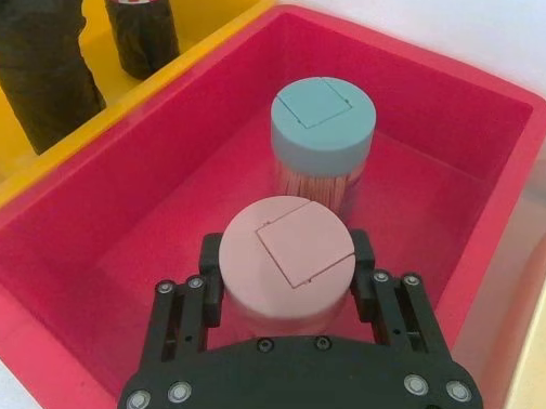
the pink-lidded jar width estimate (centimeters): 4.7
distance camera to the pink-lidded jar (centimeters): 14.6
